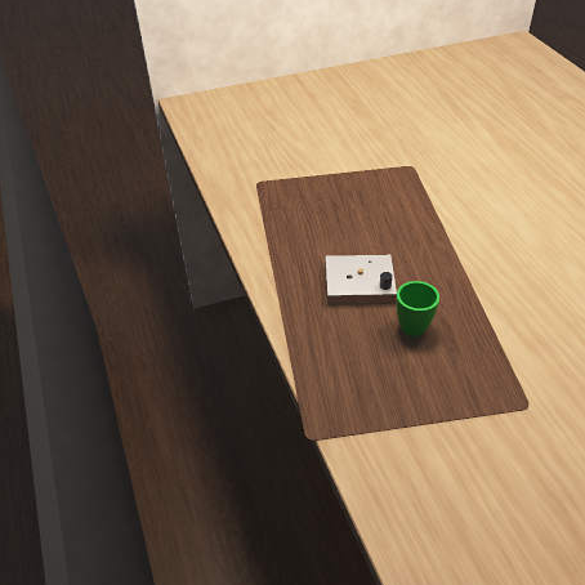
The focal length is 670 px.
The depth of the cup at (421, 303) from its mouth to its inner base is 7cm.
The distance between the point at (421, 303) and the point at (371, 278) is 11cm.
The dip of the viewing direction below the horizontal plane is 43 degrees.
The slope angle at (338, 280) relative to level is 0 degrees.
